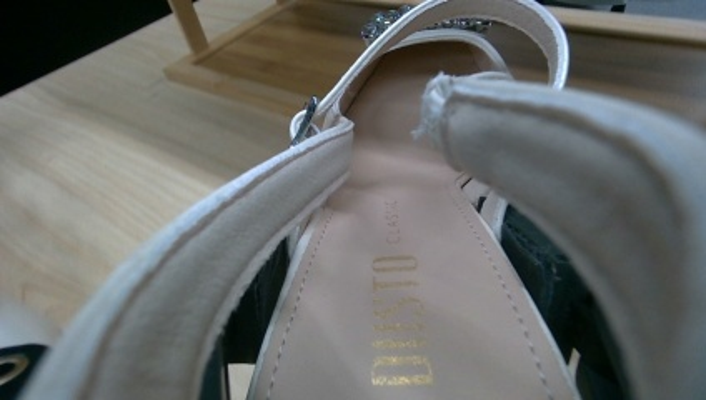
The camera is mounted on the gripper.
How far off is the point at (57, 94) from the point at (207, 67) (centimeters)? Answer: The estimated distance from the point at (57, 94) to the point at (207, 67) is 16.3 centimeters.
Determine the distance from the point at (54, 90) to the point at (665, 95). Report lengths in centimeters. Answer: Taking depth into account, the point at (54, 90) and the point at (665, 95) are 54.7 centimeters apart.
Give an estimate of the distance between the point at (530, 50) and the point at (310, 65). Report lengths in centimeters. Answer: The 3D distance between the point at (530, 50) and the point at (310, 65) comes to 19.3 centimeters.
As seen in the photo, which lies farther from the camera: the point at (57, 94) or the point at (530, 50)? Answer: Comparing the point at (57, 94) with the point at (530, 50), the object at greater depth is the point at (57, 94).
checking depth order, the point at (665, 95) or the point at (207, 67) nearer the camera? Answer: Comparing the point at (665, 95) and the point at (207, 67), the smaller distance from the camera belongs to the point at (665, 95).
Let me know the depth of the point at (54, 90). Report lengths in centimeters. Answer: Looking through the camera, the point at (54, 90) is about 37.7 centimeters away.
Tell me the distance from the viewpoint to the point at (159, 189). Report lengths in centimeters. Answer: Relative to the camera, the point at (159, 189) sits at a depth of 25.2 centimeters.
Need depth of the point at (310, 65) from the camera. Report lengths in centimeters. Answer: In camera coordinates, the point at (310, 65) has a depth of 33.6 centimeters.
